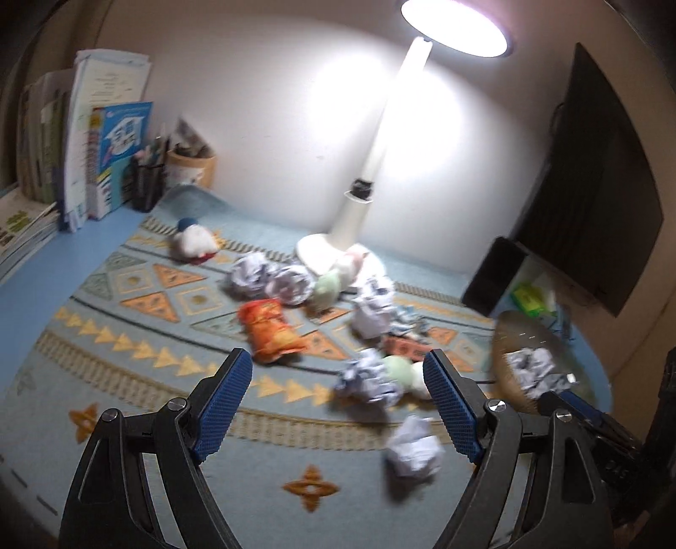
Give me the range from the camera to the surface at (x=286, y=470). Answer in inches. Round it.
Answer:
Roughly 6 inches
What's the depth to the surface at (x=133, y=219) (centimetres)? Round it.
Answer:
Roughly 34 centimetres
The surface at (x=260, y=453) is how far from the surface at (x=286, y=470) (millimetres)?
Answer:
Roughly 24 millimetres
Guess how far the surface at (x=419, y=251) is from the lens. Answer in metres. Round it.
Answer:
Roughly 0.53 metres
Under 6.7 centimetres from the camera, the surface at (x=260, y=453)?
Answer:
No
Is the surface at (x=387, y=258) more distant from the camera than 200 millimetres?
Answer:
Yes
